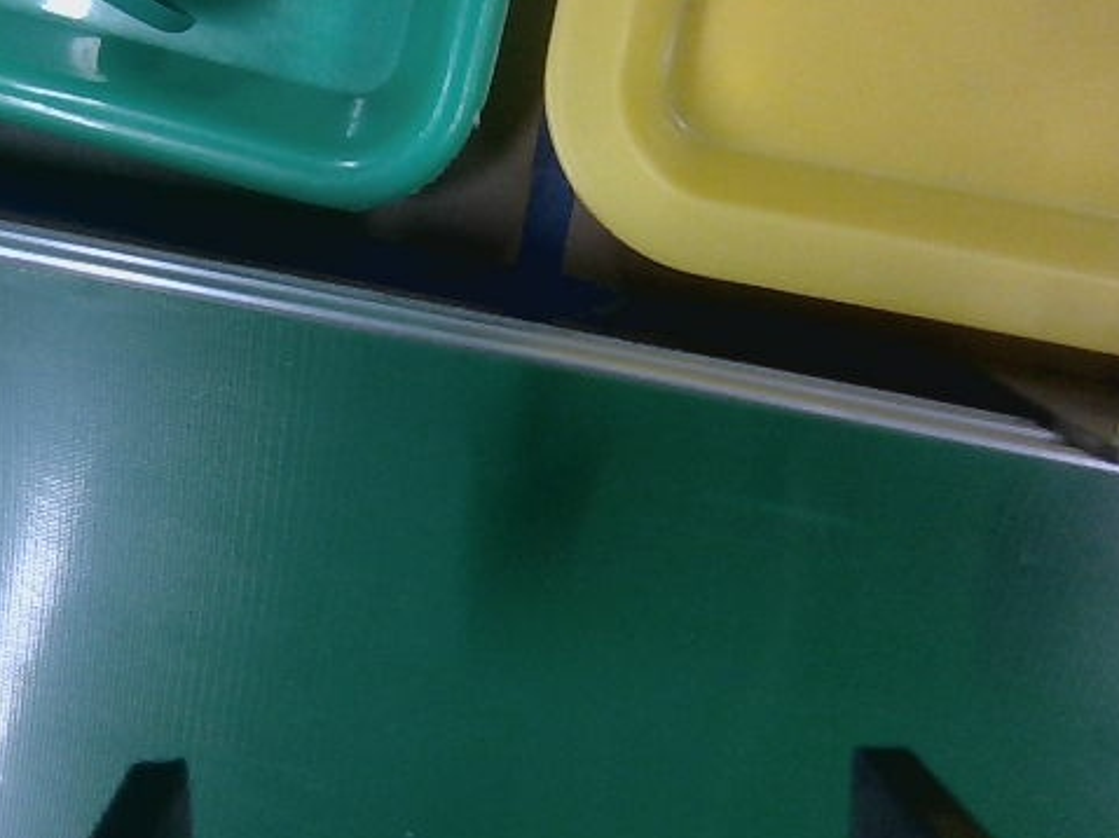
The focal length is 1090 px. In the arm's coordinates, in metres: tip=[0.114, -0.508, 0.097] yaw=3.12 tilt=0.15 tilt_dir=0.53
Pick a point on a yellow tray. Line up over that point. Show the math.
Yellow tray: pixel (862, 64)
Where the gripper would land: (524, 675)
Gap right in the picture ≈ 0.067 m
Gap up in the picture ≈ 0.108 m
Picture right, in the arm's axes = (cos(yaw), sin(yaw)) = (cos(3.12), sin(3.12)) = (-1.000, 0.022)
Picture up, in the arm's axes = (-sin(yaw), cos(yaw)) = (-0.022, -1.000)
Move = gap right * picture right + gap up * picture up = 0.067 * (-1.000, 0.022) + 0.108 * (-0.022, -1.000) = (-0.069, -0.107) m
Target = tip + move = (0.114, -0.508) + (-0.069, -0.107) = (0.045, -0.615) m
Distance to move = sqrt((-0.069)^2 + (-0.107)^2) = 0.127 m
Already lined up (within 0.02 m)? 0.127 >= 0.02, so no
